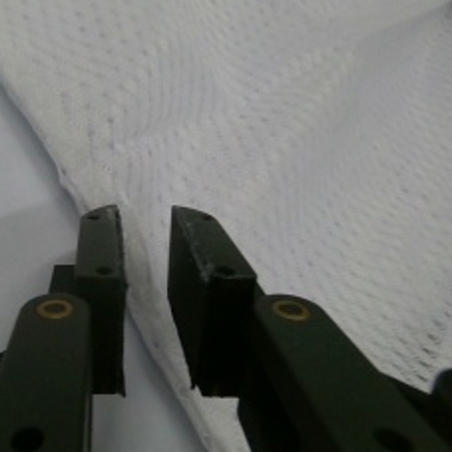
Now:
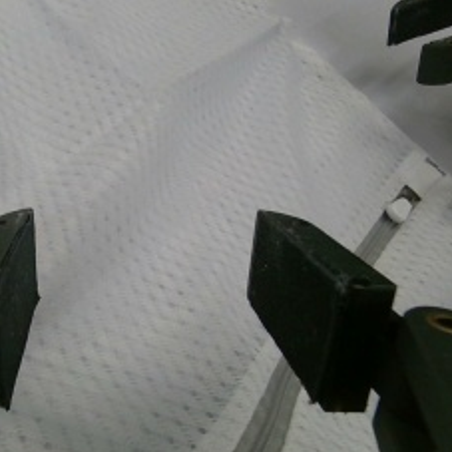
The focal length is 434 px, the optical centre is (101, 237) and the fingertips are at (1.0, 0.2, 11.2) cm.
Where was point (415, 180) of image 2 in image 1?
out of view
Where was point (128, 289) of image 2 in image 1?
[314, 248]
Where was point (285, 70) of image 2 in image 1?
out of view
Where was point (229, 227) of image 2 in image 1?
[406, 198]
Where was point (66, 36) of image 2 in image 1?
out of view
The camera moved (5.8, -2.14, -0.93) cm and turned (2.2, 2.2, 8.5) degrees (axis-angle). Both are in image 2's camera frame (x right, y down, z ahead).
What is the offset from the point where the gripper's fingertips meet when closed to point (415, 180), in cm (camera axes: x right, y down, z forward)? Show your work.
Same point in image 1: out of view, so can't triangulate
Estimated depth ≈ 25.1 cm
Right of the camera = (x − centre x) × depth ÷ focal length = (415 − 101) × 25.1 ÷ 434 = 18.2 cm
Down from the camera = (y − centre y) × depth ÷ focal length = (180 − 237) × 25.1 ÷ 434 = -3.3 cm
From the fingertips = (right, down, depth) − fingertips = (18.2, -3.3, 25.1) − (1.0, 0.2, 11.2) = (17.2, -3.5, 13.9) cm
Between the fingers? no
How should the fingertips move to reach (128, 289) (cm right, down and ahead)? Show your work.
Same point in image 1: (314, 248)
Lens distortion: small
With the camera's turn undone = (314, 248) rotated by (-2.2, -2.2, -8.5) degrees = (294, 234)
Parallax in x = 294 − 128 = 166 px
Pixels from centre = 294 − 101 = 193 px
Depth = (focal length × move right − pixels from centre × move ahead) ÷ parallax = (434 × 5.8 − 193 × (-0.93)) ÷ 166 = (2517.2 − (-179.49)) ÷ 166 = 2696.69 ÷ 166 = 16.2 cm
Right of the camera = (x − centre x) × depth ÷ focal length = (128 − 101) × 16.2 ÷ 434 = 1.0 cm
Down from the camera = (y − centre y) × depth ÷ focal length = (289 − 237) × 16.2 ÷ 434 = 1.9 cm
From the fingertips = (right, down, depth) − fingertips = (1.0, 1.9, 16.2) − (1.0, 0.2, 11.2) = (0.0, 1.7, 5.0) cm
Between the fingers? no
